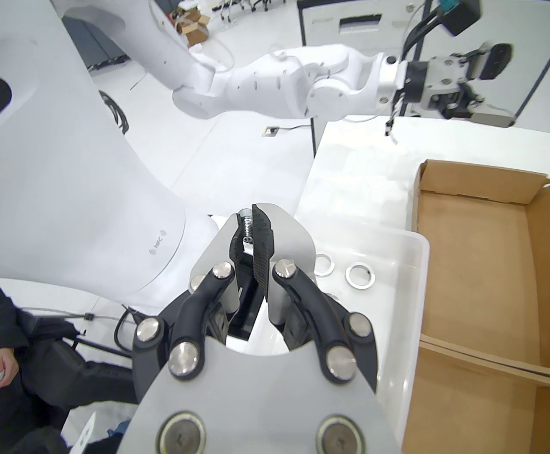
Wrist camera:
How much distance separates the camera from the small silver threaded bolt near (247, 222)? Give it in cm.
12.6 cm from the camera.
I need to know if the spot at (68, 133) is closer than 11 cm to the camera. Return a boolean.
false
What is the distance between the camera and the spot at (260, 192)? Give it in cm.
It's about 135.7 cm away.
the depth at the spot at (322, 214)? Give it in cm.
36.2 cm.
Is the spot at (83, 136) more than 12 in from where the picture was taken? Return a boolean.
false
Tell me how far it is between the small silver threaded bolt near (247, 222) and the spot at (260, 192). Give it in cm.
Looks like 125.4 cm.
